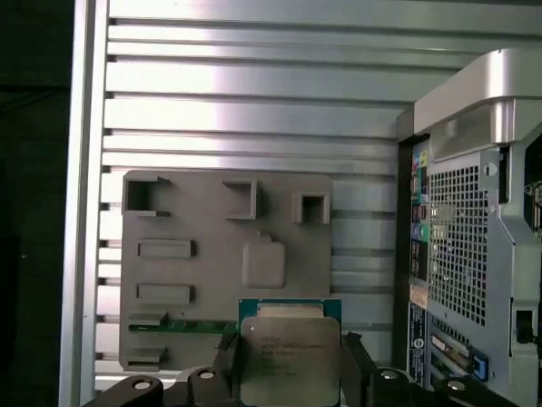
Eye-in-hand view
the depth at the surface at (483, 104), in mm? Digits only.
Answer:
231
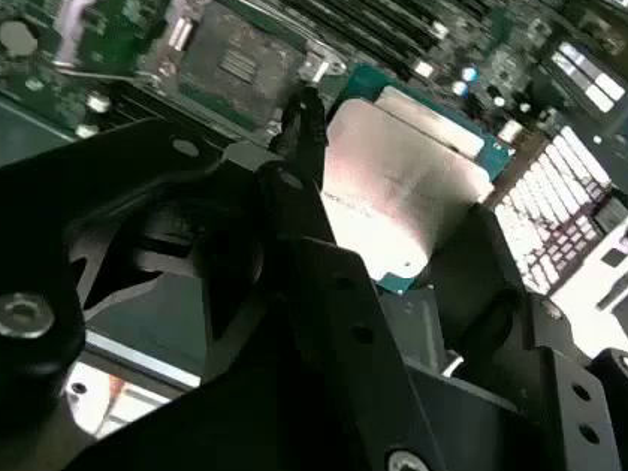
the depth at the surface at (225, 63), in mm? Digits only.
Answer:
345
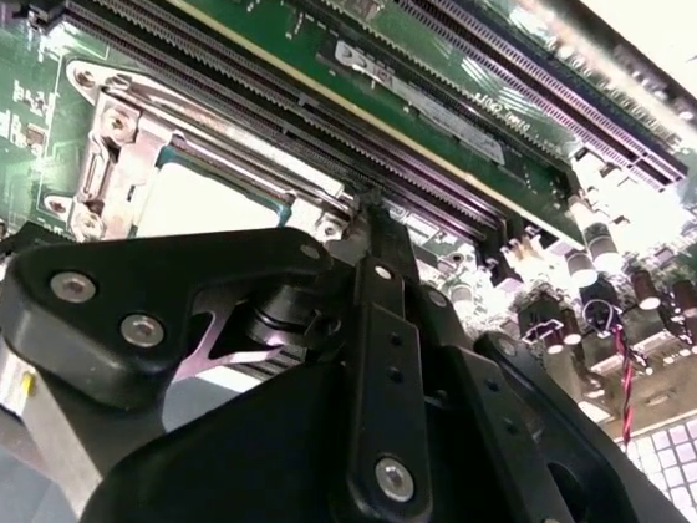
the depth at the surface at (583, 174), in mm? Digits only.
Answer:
145
